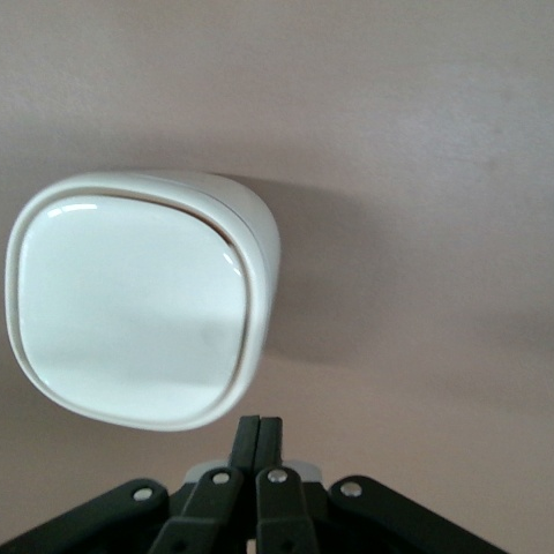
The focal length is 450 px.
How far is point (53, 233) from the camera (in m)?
0.21
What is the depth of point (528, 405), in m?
0.37
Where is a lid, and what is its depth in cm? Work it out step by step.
Pixel: (129, 293)
Opposite edges: (6, 276), (265, 326)
Size in the image = √((265 − 6)² + (326 − 276)²) = 264 px
Actual size ≈ 13.3 cm
Distance from the camera = focal length × actual size ÷ size in the image = 450 × 13.3 ÷ 264 = 22.7 cm
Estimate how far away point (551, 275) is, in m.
0.34
